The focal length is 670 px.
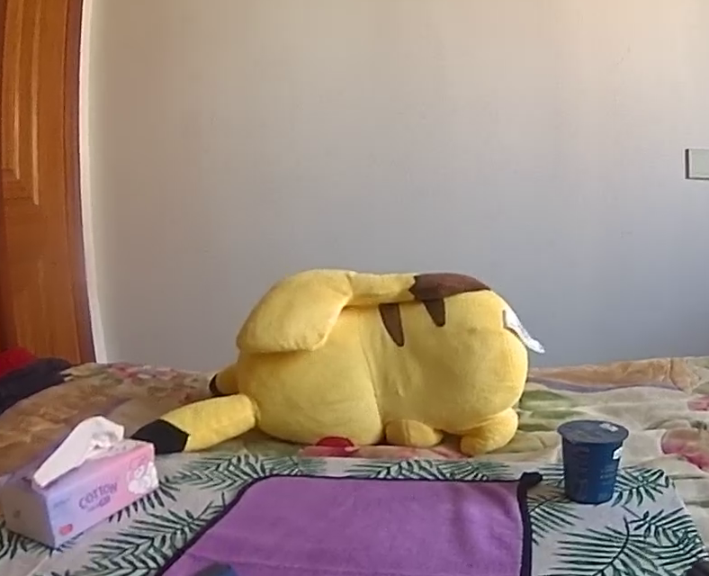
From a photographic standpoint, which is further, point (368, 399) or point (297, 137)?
point (297, 137)

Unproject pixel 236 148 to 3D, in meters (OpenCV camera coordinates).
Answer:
(-0.364, -0.429, 1.981)

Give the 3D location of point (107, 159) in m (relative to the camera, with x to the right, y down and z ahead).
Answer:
(-0.831, -0.451, 2.110)

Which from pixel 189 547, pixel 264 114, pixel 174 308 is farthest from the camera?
pixel 174 308

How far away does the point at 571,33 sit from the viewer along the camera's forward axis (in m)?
1.690

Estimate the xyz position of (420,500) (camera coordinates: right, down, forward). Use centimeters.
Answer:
(6.1, 20.1, 60.8)

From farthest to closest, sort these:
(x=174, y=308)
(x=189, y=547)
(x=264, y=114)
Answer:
1. (x=174, y=308)
2. (x=264, y=114)
3. (x=189, y=547)

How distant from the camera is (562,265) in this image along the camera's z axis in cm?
176.5

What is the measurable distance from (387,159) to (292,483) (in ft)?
4.369

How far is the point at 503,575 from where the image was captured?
0.455 metres

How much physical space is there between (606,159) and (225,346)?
125.8 centimetres

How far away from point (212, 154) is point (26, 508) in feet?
5.174

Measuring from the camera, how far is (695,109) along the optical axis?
1617 mm

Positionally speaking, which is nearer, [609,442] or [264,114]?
[609,442]

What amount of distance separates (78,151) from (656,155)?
5.838ft

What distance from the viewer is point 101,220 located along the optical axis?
7.027ft

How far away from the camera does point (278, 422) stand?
83.8 cm

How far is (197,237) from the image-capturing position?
204.9cm

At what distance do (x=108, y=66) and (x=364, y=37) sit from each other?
2.907 feet

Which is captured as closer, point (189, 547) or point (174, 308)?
point (189, 547)

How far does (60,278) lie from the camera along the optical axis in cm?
200.8

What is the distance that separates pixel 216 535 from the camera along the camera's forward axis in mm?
553

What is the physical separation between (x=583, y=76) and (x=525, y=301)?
2.143 ft
